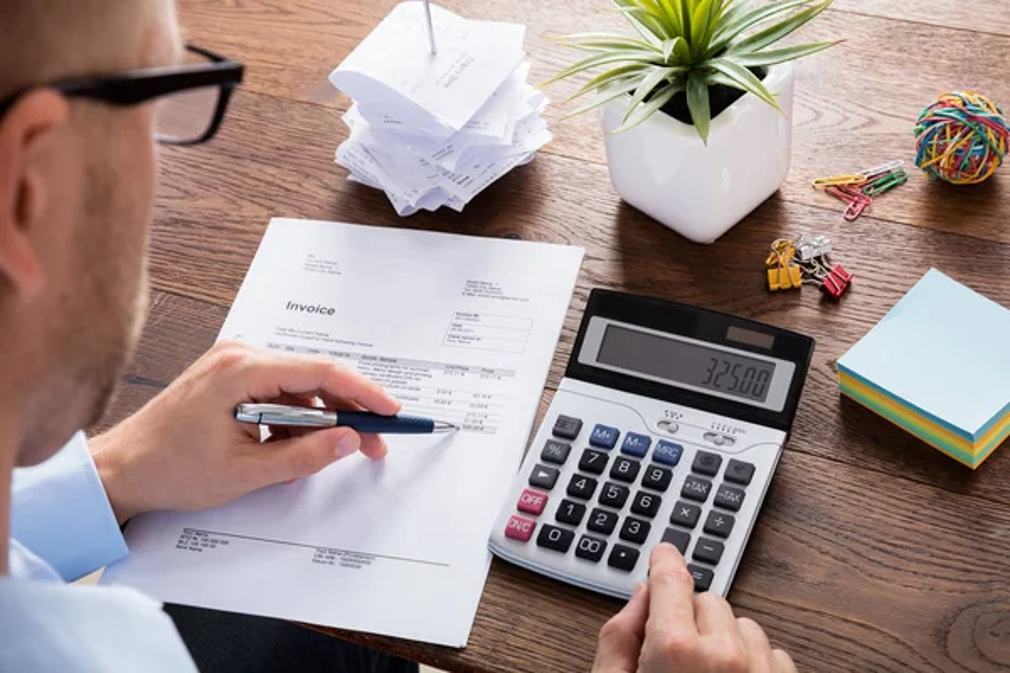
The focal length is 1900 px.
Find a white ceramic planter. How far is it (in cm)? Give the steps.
Position in the image: (701, 169)
Opposite edges: (615, 185), (792, 137)
Apparent size = sqrt((792 - 615)^2 + (185 - 137)^2) = 183 px
Actual size: about 11.8 cm
Distance = focal length * actual size / apparent size = 1900 * 11.8 / 183 = 122.5 cm
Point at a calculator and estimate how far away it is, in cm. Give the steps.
Position in the image: (655, 445)
Opposite edges: (544, 572), (760, 323)
Apparent size = sqrt((760 - 544)^2 + (572 - 323)^2) = 330 px
Actual size: about 19.7 cm
Distance = focal length * actual size / apparent size = 1900 * 19.7 / 330 = 113.4 cm
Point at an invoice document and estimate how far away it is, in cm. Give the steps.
Position in the image: (423, 485)
Opposite edges: (271, 616), (490, 239)
Apparent size = sqrt((490 - 271)^2 + (616 - 239)^2) = 436 px
Actual size: about 27.0 cm
Distance = focal length * actual size / apparent size = 1900 * 27.0 / 436 = 117.7 cm
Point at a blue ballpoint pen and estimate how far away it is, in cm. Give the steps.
Position in the image: (339, 419)
Opposite edges: (236, 411), (458, 428)
Apparent size = sqrt((458 - 236)^2 + (428 - 411)^2) = 223 px
Actual size: about 13.7 cm
Distance = focal length * actual size / apparent size = 1900 * 13.7 / 223 = 116.7 cm
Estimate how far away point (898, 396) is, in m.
1.114
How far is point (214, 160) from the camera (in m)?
1.395
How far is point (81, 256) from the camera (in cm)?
97.8
